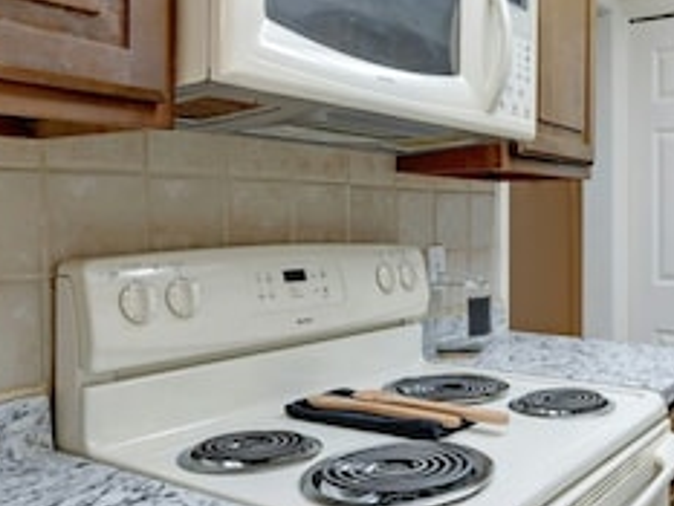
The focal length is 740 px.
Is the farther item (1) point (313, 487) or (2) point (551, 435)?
(2) point (551, 435)

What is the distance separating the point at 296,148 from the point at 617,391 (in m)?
0.76

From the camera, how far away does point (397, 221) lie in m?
1.70

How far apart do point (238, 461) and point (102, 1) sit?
0.57m

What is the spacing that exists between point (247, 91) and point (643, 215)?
2.16 metres

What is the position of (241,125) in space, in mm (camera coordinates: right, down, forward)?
(-132, -201, 1216)

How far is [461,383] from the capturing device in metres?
1.40

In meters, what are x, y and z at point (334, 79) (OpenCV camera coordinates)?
(0.01, -0.23, 0.99)

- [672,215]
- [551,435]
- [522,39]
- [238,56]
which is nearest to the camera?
[238,56]

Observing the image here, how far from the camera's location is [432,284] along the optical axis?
179cm

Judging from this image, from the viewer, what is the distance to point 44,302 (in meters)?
1.14

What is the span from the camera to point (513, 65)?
131 centimetres

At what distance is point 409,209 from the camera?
5.65 ft

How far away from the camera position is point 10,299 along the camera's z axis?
1.11 meters

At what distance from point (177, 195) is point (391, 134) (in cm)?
37

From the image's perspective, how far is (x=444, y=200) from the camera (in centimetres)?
182

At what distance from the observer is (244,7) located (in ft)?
2.90

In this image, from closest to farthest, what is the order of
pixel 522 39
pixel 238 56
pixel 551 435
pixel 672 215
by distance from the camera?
pixel 238 56
pixel 551 435
pixel 522 39
pixel 672 215

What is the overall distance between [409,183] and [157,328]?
75 cm

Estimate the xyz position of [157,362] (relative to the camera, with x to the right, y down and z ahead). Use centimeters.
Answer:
(-23, 15, 115)

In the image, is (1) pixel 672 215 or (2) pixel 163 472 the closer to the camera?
(2) pixel 163 472

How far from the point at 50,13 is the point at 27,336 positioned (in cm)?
48

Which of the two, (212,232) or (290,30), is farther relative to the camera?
(212,232)
